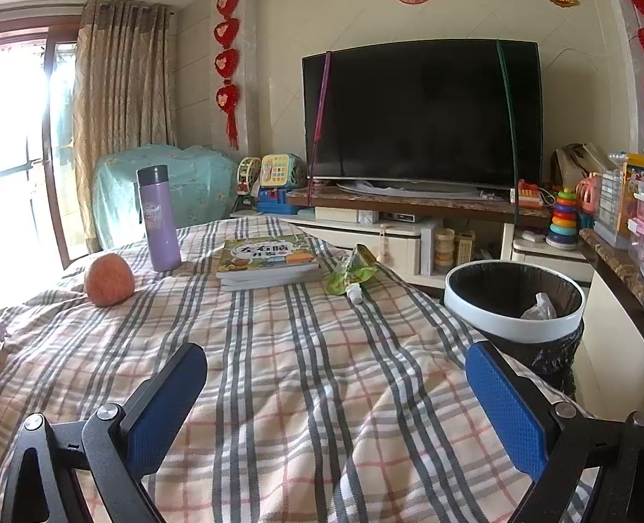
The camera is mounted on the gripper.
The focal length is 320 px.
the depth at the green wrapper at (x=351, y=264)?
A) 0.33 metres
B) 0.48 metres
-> B
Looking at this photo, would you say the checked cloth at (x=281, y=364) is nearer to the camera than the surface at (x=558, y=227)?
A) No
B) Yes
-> B
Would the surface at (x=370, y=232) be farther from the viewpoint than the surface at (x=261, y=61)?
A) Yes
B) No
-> B
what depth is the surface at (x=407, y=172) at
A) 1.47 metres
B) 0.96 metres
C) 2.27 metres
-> A
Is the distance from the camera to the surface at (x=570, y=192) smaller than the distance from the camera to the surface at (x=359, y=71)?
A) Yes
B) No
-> A
